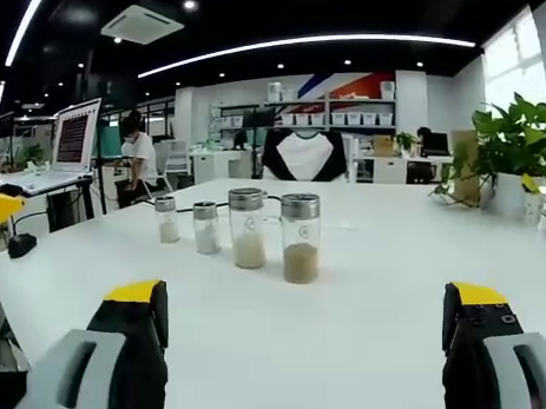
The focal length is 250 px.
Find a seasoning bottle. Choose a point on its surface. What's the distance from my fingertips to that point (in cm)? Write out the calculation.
Where the fingertips would meet: pixel (326, 275), depth ≈ 12.8 cm
Seasoning bottle: pixel (301, 209), depth ≈ 31.9 cm
Forward = object depth - fingertip depth = 31.9 - 12.8 = 19.1 cm
Right of the fingertips ≈ -1.7 cm
Down from the fingertips ≈ -1.0 cm
Distance = √(forward² + right² + down²) = √(19.1² + (-1.7)² + (-1.0)²) = 19.2 cm
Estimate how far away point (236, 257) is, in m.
0.367
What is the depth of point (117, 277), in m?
0.279
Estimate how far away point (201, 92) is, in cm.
548.3
